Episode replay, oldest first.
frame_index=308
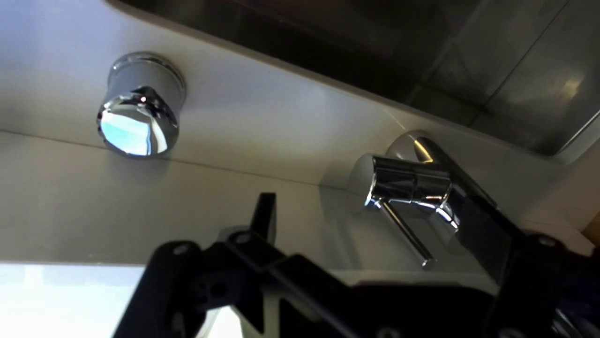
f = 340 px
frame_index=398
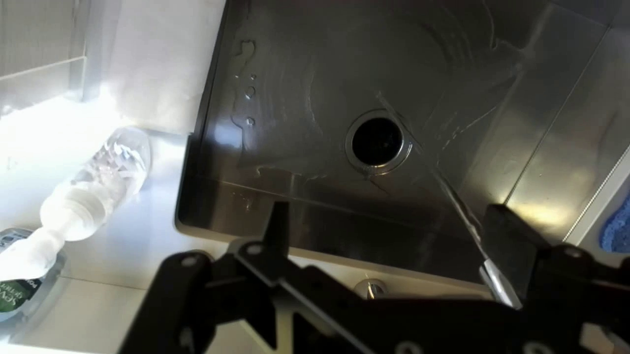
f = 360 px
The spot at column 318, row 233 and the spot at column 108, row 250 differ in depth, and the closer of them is the spot at column 108, row 250.
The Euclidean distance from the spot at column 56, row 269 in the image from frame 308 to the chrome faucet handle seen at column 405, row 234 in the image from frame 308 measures 19.6 cm.
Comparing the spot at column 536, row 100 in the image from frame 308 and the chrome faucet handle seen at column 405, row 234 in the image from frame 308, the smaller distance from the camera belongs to the chrome faucet handle seen at column 405, row 234 in the image from frame 308.
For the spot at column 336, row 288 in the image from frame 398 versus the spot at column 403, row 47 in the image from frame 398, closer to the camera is the spot at column 336, row 288 in the image from frame 398.
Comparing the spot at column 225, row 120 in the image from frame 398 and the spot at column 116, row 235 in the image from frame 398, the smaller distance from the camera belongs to the spot at column 116, row 235 in the image from frame 398.
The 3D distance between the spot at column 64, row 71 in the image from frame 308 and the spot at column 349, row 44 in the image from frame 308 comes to 33.3 cm.
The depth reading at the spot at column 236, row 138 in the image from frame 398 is 58.9 cm.
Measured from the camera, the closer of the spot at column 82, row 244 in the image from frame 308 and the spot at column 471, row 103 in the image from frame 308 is the spot at column 82, row 244 in the image from frame 308.
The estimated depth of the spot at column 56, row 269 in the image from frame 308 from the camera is 17.3 cm.
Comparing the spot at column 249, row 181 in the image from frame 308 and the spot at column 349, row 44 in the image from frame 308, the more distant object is the spot at column 349, row 44 in the image from frame 308.
